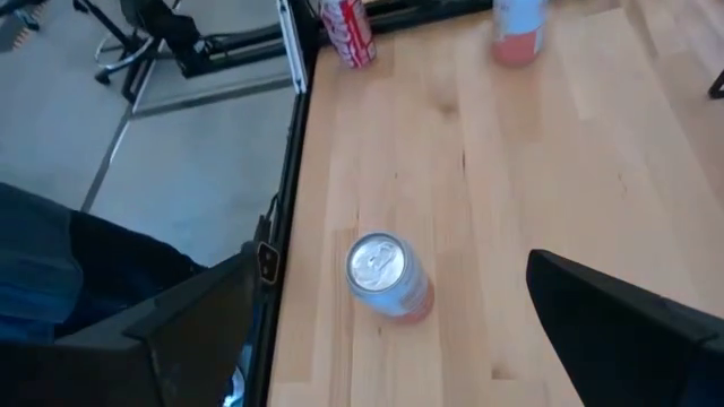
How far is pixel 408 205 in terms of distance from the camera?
464mm

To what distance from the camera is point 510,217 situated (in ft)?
1.371

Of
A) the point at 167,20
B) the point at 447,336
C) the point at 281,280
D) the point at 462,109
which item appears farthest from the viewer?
the point at 167,20

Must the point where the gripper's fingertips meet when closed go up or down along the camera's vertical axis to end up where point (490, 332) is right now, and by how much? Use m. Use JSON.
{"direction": "down", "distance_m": 0.113}

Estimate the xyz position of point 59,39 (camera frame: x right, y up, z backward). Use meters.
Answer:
(-2.548, 1.380, -3.082)

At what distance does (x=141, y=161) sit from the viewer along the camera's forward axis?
1.996m

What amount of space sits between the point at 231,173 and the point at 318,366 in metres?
1.496

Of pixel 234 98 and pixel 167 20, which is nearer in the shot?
pixel 167 20

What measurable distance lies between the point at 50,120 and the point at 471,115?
3.055m

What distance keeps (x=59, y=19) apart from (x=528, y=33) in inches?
168.80

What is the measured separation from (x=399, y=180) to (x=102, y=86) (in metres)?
2.843

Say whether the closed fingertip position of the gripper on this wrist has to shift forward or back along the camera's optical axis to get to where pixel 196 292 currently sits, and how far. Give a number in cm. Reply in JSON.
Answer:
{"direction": "back", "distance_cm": 3.4}

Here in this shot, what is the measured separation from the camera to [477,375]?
352 mm

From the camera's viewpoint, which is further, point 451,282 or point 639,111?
point 639,111

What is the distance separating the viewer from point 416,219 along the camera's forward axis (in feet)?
1.479

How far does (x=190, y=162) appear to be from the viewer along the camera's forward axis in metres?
1.876

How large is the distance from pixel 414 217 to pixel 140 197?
183.1 cm

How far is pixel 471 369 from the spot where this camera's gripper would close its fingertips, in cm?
30.3

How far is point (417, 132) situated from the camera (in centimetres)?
51.4

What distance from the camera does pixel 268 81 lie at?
2.014 metres

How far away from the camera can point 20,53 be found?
3.175 m

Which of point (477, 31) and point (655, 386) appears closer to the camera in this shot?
point (655, 386)

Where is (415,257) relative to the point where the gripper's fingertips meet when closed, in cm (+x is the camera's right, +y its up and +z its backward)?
(3.8, -3.0, -21.5)

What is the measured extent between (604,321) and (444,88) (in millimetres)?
504

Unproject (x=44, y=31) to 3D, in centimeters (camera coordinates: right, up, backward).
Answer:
(-281.9, 152.6, -325.4)

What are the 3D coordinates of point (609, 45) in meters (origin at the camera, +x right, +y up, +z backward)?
(0.334, 0.210, -0.489)

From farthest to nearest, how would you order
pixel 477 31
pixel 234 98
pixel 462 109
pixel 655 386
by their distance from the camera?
pixel 234 98 → pixel 477 31 → pixel 462 109 → pixel 655 386
